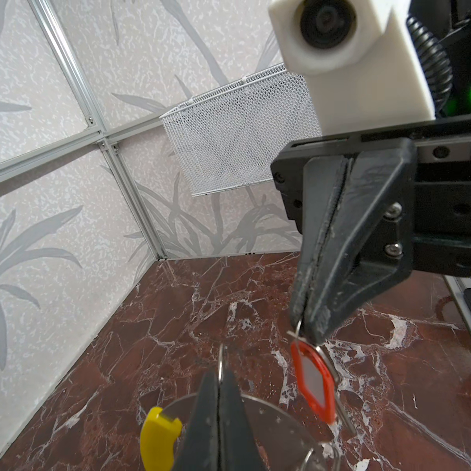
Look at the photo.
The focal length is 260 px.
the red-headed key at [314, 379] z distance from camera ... 4 inches
